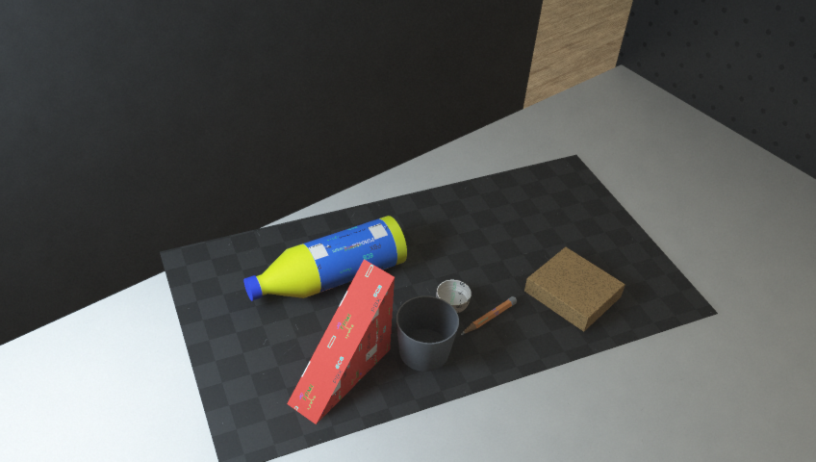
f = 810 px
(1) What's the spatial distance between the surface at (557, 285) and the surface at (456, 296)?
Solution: 13.6 centimetres
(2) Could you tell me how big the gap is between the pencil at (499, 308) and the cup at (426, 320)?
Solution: 2.1 centimetres
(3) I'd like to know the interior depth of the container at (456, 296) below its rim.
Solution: 1.7 centimetres
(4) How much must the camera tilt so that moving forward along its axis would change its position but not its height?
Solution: 43°
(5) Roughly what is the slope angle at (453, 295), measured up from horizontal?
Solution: 1°
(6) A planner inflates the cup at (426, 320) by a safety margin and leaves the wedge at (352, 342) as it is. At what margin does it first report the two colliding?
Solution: 0.5 centimetres
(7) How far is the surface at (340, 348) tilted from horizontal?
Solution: 44°
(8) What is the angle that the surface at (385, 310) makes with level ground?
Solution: 90°
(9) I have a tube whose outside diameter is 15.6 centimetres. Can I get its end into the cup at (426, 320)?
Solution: no
